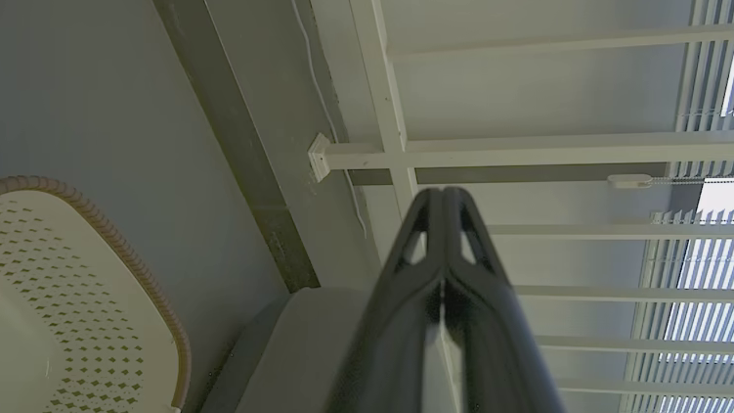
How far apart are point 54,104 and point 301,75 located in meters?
0.425

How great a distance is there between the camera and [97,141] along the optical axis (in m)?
0.561

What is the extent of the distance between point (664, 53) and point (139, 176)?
91.1 centimetres

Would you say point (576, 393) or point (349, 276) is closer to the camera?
point (349, 276)

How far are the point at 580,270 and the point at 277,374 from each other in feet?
2.586

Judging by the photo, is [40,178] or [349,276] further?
[349,276]

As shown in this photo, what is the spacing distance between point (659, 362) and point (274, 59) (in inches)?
47.14

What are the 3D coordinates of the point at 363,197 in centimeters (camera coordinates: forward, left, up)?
(117.5, 0.8, 2.3)

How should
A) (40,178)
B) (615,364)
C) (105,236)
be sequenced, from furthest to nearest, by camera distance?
(615,364), (105,236), (40,178)

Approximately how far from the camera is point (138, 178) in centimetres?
61.8

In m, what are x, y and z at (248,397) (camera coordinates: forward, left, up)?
(0.642, 0.149, -0.243)

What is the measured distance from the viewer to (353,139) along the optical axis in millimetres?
1079

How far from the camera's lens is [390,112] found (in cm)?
79.8

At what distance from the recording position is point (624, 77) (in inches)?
35.21

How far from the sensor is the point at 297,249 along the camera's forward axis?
2.905 ft

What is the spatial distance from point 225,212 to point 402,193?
0.319 m

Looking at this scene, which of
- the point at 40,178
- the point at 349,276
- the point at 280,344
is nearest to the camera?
the point at 40,178

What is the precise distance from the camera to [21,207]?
388 mm

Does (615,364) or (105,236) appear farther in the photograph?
(615,364)

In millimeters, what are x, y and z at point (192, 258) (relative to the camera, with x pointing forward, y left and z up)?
(711, 245, -73)

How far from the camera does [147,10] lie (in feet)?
2.030

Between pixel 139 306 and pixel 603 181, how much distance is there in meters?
0.892

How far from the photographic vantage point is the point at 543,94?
963mm
